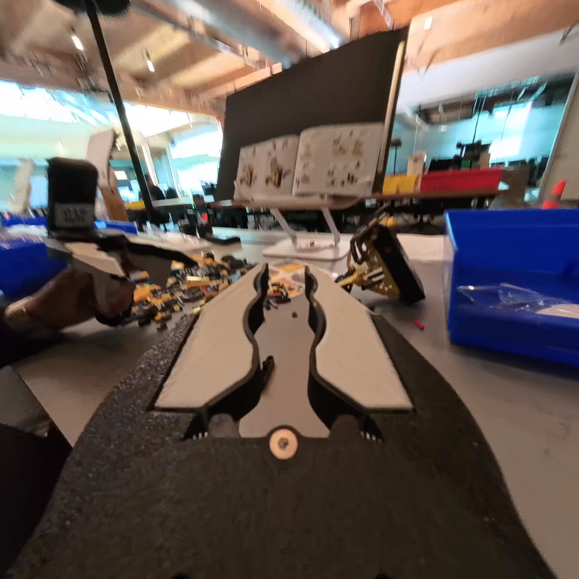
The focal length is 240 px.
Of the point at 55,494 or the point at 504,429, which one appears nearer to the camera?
the point at 55,494

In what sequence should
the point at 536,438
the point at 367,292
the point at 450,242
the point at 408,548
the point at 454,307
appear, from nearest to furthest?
the point at 408,548 → the point at 536,438 → the point at 454,307 → the point at 450,242 → the point at 367,292

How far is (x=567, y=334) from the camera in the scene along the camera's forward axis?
0.647ft

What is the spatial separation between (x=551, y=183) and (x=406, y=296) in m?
7.034

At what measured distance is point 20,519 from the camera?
153 mm

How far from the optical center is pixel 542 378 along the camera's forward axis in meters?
0.211

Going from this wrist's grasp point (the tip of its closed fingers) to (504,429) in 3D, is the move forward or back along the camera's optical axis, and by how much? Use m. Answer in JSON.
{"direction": "forward", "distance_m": 0.021}

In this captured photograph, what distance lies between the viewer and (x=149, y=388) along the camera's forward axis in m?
0.067

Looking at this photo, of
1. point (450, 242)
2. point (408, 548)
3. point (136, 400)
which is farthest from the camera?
point (450, 242)

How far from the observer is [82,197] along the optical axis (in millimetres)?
296

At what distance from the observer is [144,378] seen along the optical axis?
0.070 meters

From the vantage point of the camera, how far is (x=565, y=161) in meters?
4.558

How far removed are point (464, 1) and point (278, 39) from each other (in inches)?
113.70

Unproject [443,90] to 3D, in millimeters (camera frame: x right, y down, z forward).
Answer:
(3040, -3920, 4787)

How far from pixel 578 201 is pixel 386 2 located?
4.773 metres

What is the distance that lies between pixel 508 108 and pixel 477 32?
1.603 meters

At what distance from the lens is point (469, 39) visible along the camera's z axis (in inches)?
163.74

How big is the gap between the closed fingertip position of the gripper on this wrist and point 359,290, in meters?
0.276

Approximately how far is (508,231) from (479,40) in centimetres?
623.9

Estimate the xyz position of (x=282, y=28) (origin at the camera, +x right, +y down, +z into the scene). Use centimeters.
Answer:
(-9.8, -359.9, 334.6)

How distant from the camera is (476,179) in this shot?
1390 mm

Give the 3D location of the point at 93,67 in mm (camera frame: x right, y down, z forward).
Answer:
(-3639, -4121, 4514)

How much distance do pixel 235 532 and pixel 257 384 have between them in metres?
0.035

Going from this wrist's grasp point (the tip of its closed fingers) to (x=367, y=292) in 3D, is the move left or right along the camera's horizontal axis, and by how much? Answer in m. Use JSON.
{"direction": "right", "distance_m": 0.127}

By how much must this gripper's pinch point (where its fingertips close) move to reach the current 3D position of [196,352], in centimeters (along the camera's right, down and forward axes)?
(-3.0, 3.5, -7.5)

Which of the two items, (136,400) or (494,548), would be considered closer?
(494,548)

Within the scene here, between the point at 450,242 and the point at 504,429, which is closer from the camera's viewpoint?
the point at 504,429
